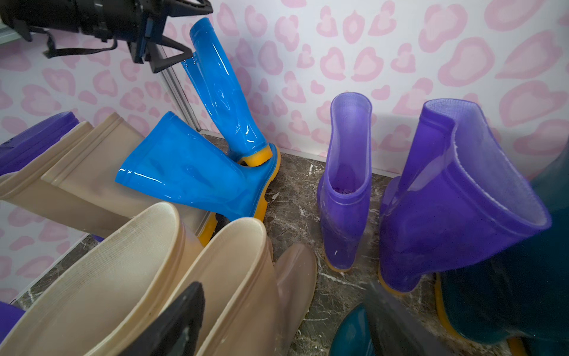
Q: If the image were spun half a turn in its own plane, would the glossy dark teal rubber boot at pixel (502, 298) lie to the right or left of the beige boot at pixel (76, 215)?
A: Left
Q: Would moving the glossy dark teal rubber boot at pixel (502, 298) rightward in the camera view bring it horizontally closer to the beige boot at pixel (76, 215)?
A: No
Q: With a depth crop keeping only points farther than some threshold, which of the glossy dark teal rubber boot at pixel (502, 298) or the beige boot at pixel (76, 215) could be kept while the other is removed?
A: The beige boot
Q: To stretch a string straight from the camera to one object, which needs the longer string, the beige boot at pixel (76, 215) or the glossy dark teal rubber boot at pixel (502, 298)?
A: The beige boot
